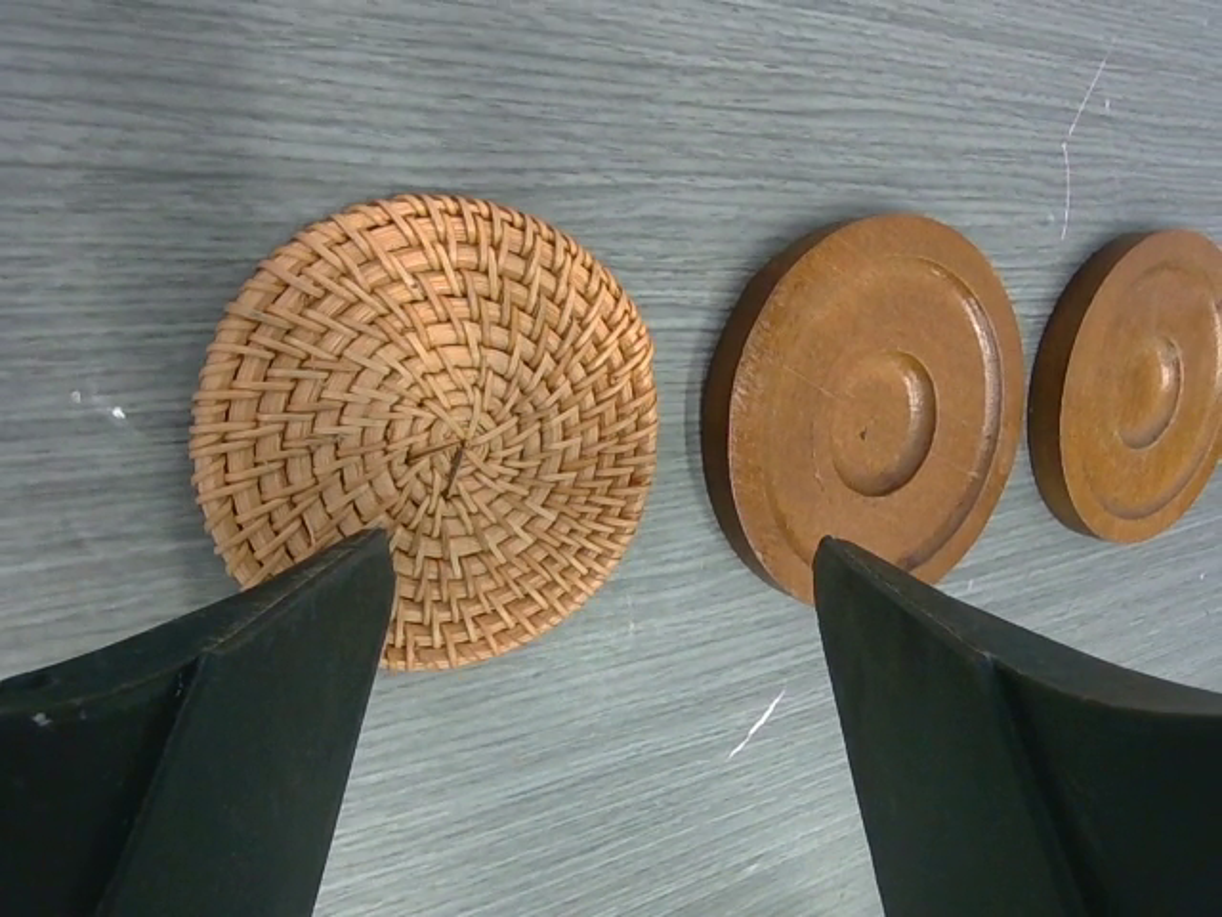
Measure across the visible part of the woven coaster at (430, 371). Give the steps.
Physical span ≈ 9.7 cm
Edges: (227, 311), (630, 537)
Span in the image = sqrt((630 - 227)^2 + (537 - 311)^2) = 462 px
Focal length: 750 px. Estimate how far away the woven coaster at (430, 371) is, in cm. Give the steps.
Depth = focal length * physical span / span in the image = 750 * 9.7 / 462 = 15.7 cm
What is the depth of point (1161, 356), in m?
0.263
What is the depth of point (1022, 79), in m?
0.217
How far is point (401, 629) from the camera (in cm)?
15.8
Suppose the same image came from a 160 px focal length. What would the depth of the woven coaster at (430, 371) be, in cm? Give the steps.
Depth = focal length * physical span / span in the image = 160 * 9.7 / 462 = 3.4 cm
